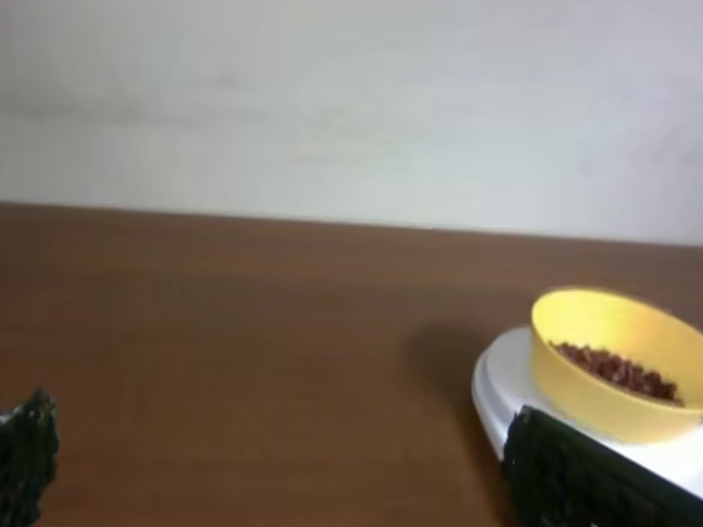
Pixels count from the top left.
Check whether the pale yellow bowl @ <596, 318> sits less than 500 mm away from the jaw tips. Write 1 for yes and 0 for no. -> 1
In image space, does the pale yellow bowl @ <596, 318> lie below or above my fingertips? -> above
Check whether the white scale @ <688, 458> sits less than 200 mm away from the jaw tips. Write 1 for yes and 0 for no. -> 0
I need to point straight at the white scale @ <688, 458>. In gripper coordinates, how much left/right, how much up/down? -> right: 250 mm / down: 173 mm
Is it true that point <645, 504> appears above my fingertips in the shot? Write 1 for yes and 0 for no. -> 0
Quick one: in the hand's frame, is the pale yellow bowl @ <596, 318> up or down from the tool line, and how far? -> down: 134 mm
